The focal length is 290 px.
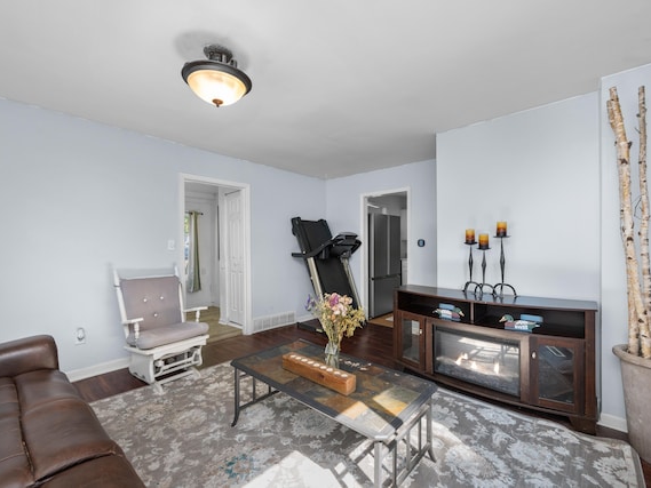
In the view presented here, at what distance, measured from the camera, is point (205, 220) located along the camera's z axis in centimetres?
624

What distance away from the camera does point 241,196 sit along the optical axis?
434cm

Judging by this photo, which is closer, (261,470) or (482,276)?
(261,470)

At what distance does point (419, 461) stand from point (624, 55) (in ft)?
9.33

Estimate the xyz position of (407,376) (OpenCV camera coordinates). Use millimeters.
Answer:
(514, 828, 1816)

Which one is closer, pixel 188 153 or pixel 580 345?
pixel 580 345

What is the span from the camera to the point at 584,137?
2.32 m

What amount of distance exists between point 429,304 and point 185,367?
2515 mm

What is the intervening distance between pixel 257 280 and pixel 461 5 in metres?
3.83

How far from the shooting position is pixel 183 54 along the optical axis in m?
1.89

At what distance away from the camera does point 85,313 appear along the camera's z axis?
2.88 m

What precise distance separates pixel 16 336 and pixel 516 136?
4.75 metres

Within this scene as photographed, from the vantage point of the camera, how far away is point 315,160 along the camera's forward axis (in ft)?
13.9

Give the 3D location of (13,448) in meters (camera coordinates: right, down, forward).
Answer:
(-1.18, 0.78, 1.12)

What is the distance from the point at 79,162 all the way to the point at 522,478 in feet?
13.8

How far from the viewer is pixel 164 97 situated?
244cm

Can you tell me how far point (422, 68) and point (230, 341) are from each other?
3756 mm

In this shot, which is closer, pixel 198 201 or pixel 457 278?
pixel 457 278

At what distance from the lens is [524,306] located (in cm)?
215

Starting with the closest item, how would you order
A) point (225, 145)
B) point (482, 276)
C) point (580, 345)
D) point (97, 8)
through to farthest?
point (97, 8)
point (580, 345)
point (482, 276)
point (225, 145)

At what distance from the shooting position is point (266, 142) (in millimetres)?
3492

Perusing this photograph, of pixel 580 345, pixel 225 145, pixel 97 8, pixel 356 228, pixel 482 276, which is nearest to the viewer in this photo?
pixel 97 8

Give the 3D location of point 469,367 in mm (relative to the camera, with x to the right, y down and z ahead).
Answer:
(1194, 1023, 2406)
